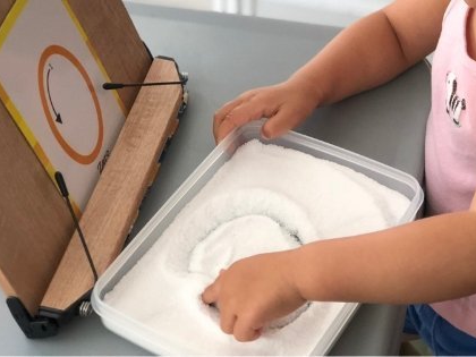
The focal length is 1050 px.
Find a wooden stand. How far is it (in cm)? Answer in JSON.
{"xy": [120, 187], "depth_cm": 96.6}
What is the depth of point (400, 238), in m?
0.863
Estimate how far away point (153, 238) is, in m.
0.949
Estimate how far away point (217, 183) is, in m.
0.993
